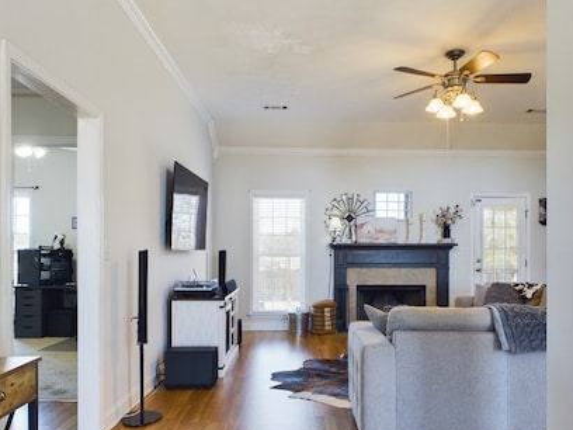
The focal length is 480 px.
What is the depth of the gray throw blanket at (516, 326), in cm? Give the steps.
Edge pixels: (493, 328), (546, 329)
True span ≈ 31.2 cm
Span in the image = √((546 - 493)² + (329 - 328)²) = 53 px
Distance from the camera = focal length × true span / span in the image = 480 × 31.2 / 53 = 282.6 cm
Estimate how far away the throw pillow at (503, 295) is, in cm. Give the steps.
Edge pixels: (483, 298), (521, 297)
True span ≈ 39.4 cm
Span in the image = √((521 - 483)² + (298 - 297)²) = 38 px
Distance from the camera = focal length × true span / span in the image = 480 × 39.4 / 38 = 497.7 cm
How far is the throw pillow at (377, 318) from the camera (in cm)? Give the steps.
Edge pixels: (363, 307), (386, 334)
True span ≈ 23.7 cm
Span in the image = √((386 - 363)² + (334 - 307)²) = 35 px
Distance from the camera = focal length × true span / span in the image = 480 × 23.7 / 35 = 325.0 cm
